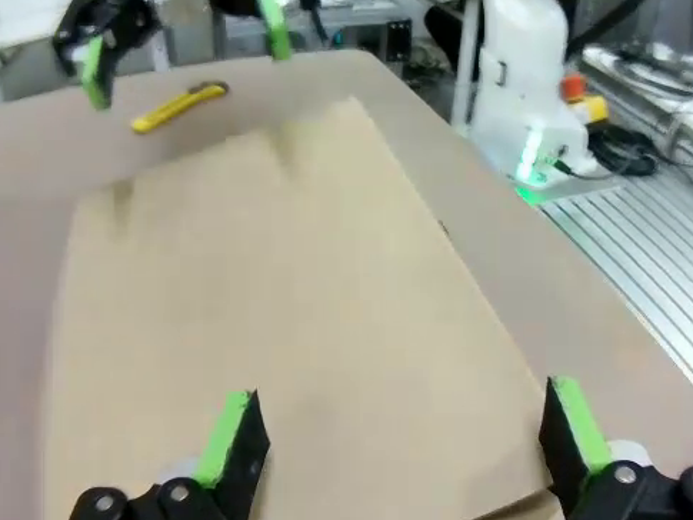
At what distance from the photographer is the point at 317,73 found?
0.666 meters

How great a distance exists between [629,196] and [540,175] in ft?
0.521

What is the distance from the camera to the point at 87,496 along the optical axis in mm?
95

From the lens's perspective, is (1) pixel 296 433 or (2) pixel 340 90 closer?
(1) pixel 296 433

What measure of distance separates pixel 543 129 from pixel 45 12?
1714 millimetres

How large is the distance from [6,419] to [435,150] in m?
0.443

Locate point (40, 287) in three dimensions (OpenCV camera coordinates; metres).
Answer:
(-0.234, 0.023, 0.349)

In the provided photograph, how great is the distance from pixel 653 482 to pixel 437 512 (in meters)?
0.064

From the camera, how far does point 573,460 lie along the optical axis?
10.5 centimetres

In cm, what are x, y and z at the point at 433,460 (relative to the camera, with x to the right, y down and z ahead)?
(2.6, 6.0, 14.6)

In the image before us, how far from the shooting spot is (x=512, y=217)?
1.402ft

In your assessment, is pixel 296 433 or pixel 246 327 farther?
pixel 246 327

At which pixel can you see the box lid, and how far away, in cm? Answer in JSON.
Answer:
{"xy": [279, 319], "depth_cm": 19.9}

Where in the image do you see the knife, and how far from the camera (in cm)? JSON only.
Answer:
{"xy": [179, 106], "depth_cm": 56.9}

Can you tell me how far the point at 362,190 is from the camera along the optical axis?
24.5 cm

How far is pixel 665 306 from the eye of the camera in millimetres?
534

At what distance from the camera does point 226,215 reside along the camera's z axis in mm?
254

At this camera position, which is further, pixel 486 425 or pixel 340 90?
pixel 340 90

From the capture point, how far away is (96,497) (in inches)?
3.73
